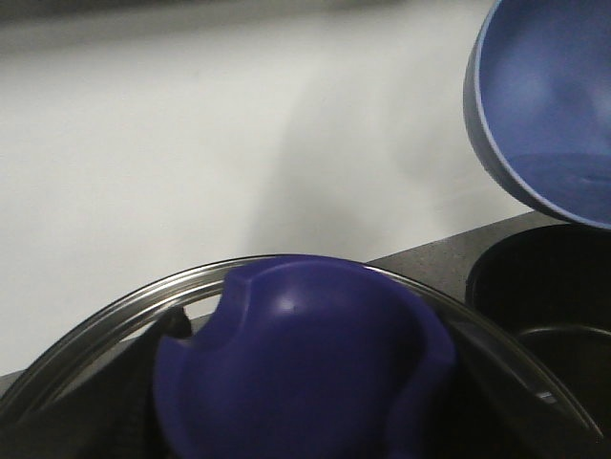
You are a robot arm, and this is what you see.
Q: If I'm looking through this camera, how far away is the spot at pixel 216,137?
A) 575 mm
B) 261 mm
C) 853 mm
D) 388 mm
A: D
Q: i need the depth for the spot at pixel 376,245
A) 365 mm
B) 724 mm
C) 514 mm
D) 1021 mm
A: C
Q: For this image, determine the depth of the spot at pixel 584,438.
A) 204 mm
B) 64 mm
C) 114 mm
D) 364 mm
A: B
